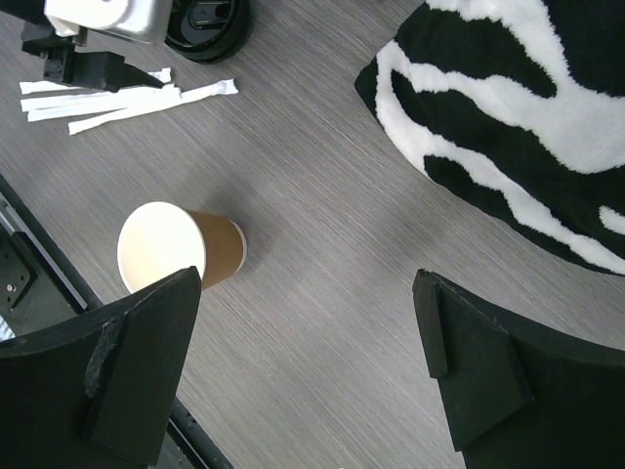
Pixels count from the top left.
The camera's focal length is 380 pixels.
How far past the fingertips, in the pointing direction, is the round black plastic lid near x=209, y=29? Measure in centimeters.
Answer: 30.6 cm
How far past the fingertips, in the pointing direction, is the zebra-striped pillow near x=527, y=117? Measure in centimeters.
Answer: 11.1 cm
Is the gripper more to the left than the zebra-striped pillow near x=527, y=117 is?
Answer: yes
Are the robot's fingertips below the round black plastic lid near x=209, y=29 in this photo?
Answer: yes
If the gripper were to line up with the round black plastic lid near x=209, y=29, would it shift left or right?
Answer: left
